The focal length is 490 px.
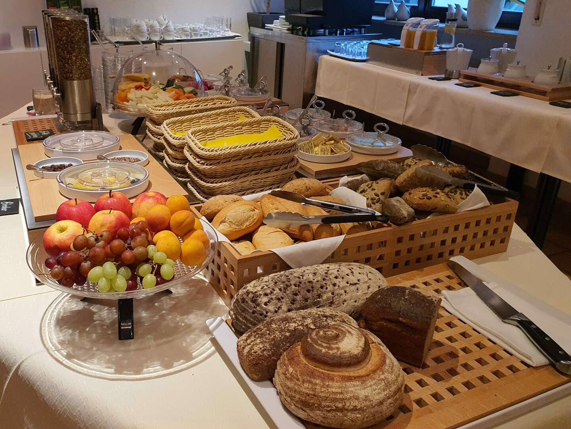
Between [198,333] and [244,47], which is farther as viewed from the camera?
[244,47]

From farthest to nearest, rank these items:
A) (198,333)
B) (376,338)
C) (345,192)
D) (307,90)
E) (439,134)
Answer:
(307,90) → (439,134) → (345,192) → (198,333) → (376,338)

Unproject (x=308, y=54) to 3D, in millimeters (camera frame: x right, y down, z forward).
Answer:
(189, -1304, 3994)

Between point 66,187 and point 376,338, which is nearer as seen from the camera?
point 376,338

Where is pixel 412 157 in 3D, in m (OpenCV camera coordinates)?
(0.32, -0.14, 1.23)

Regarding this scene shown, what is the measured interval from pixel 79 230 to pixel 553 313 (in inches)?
33.0

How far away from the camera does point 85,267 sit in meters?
0.74

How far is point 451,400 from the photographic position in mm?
667

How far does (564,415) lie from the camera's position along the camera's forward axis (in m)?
0.70

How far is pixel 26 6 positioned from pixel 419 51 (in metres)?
3.14

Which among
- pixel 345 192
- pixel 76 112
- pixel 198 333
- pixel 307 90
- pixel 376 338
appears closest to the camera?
pixel 376 338

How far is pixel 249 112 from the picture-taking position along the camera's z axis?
1541 mm

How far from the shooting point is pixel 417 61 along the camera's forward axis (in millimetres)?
3154

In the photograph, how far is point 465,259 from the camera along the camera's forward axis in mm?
1022

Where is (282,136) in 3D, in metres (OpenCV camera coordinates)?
(-0.01, -0.21, 1.30)

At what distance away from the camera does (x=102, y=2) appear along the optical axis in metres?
4.29

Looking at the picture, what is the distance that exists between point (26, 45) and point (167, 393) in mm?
3904

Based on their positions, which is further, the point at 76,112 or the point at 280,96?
the point at 280,96

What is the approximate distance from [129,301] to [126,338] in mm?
59

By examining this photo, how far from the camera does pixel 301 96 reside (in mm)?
4145

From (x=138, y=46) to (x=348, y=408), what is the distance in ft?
13.1

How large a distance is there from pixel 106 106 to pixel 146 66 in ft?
1.00

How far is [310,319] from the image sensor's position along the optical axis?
706 mm
